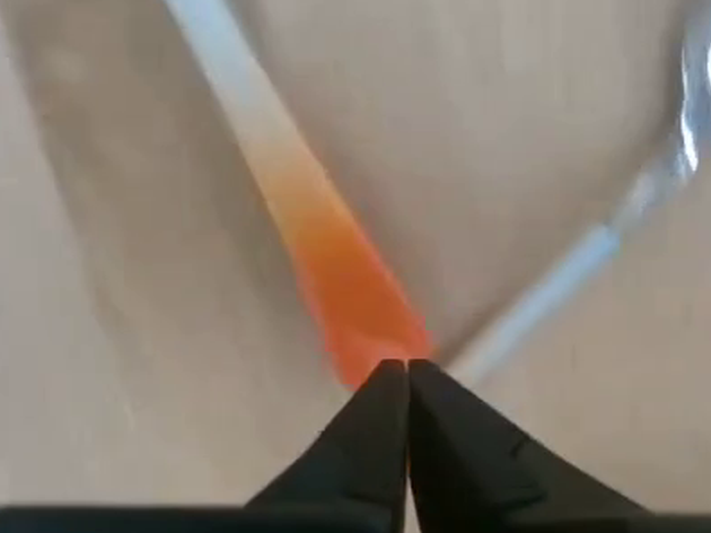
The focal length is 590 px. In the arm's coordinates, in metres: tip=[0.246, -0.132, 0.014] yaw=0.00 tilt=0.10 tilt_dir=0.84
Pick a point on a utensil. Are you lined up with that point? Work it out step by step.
Utensil: pixel (367, 320)
Spot straight below the gripper: (393, 351)
Offset right in the picture ≈ -0.006 m
Offset up in the picture ≈ 0.007 m
Picture right, in the arm's axes = (cos(yaw), sin(yaw)) = (cos(0.00), sin(0.00)) = (1.000, 0.000)
Picture up, in the arm's axes = (-sin(yaw), cos(yaw)) = (0.000, 1.000)
Move = offset right × picture right + offset up × picture up = -0.006 × (1.000, 0.000) + 0.007 × (0.000, 1.000) = (-0.006, 0.007) m
New position = tip + move = (0.246, -0.132) + (-0.006, 0.007) = (0.240, -0.125) m
Distance to move = √((-0.006)² + 0.007²) = 0.009 m
Lined up (within 0.02 m)? 0.009 < 0.02, so yes
